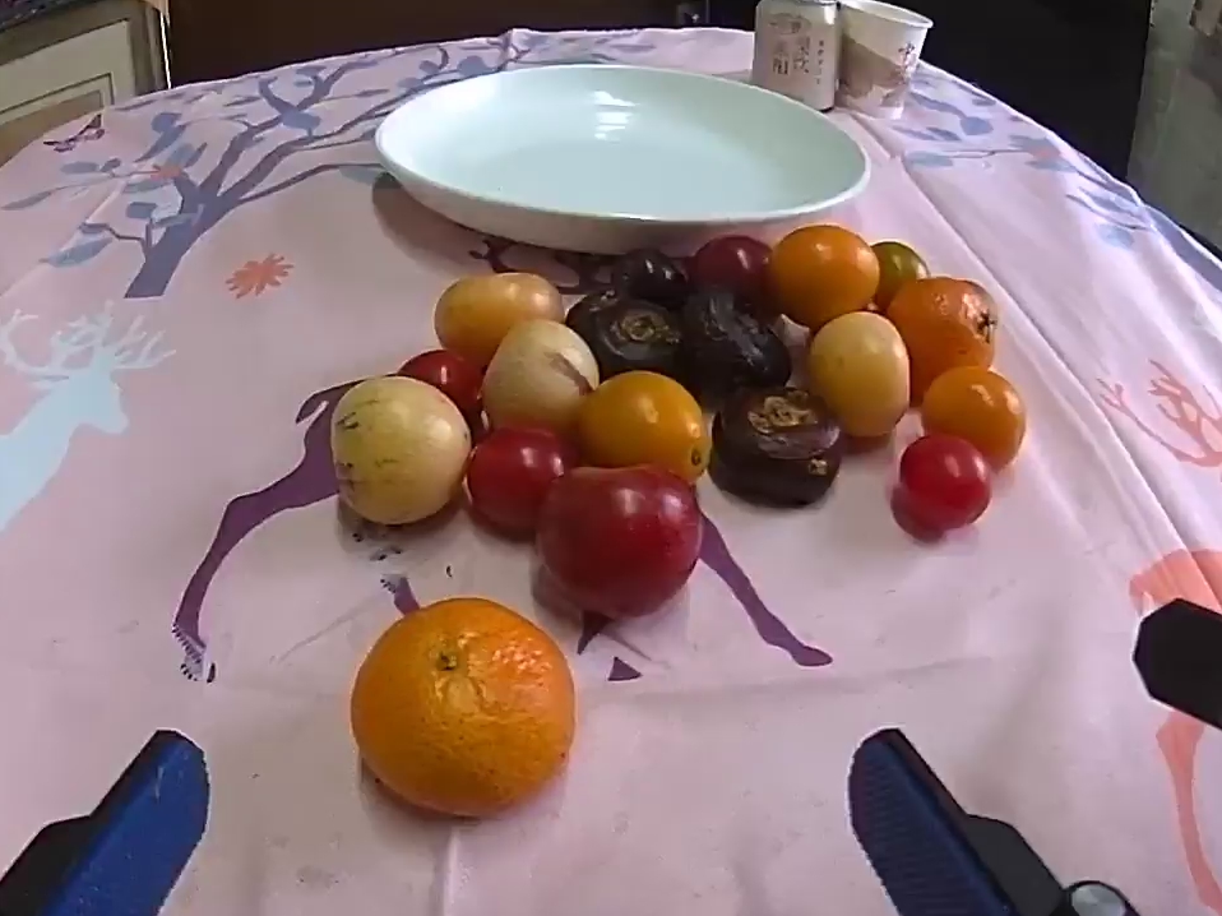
Q1. If we want the paper cup and the red apple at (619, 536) less likely to touch, which way should the paper cup be nudged sideways in the picture, right or left?
A1. right

Q2. A robot computes the horizontal offset from the red apple to the paper cup in image pixels, with x increasing rightward. Is that offset positive or negative?
A2. positive

Q3. If the paper cup and the red apple were lined up directly in front of the lens without changing how far each is from it, which would be at least partly hidden, the paper cup or the red apple?
A3. the paper cup

Q4. Suppose a depth sensor's output is colored so far things are bright and near things are dark. Which of the red apple or the paper cup shows up brighter?
A4. the paper cup

